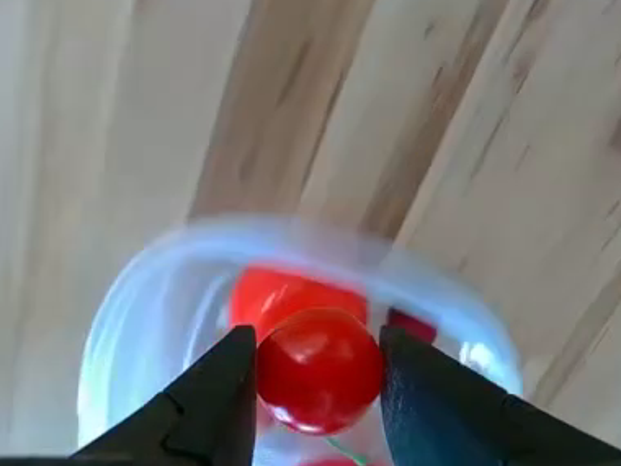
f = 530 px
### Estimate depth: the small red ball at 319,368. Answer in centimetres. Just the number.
9.7

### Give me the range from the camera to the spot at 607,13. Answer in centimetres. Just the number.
19.1

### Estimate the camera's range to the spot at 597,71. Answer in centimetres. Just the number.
19.7

